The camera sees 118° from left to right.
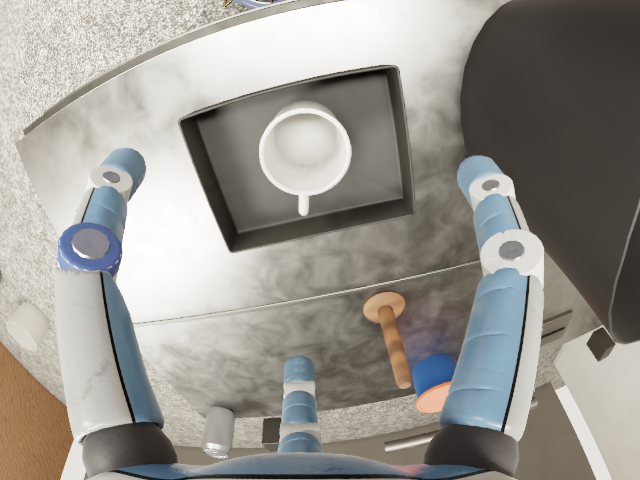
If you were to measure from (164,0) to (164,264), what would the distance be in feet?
3.215

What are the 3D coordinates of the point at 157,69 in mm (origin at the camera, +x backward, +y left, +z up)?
(-301, 196, 206)

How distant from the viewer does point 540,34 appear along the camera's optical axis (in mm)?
175

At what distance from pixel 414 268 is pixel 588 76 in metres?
0.379

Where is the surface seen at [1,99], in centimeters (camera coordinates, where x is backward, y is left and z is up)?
(-81.9, 154.0, 67.9)

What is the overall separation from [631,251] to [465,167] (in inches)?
16.50

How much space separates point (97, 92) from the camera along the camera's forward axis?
0.304m

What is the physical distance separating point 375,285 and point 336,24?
0.373 meters

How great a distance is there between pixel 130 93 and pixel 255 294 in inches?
13.89

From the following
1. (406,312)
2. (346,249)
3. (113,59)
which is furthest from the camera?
(113,59)

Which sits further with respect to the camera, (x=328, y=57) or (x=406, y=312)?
(x=406, y=312)

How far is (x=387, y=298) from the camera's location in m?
0.488

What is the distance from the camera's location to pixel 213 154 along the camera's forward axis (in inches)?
14.30

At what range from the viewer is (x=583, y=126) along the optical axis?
143 mm

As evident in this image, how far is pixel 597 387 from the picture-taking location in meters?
1.468

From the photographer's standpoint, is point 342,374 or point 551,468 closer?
point 342,374

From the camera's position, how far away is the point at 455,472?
3.5 cm

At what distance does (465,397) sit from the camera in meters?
0.049

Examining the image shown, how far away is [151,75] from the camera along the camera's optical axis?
11.98 inches

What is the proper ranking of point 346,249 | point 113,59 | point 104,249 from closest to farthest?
1. point 104,249
2. point 346,249
3. point 113,59

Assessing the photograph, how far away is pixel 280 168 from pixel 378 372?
0.501 metres

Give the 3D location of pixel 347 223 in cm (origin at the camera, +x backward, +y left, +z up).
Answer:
(-38.2, -3.4, 2.0)
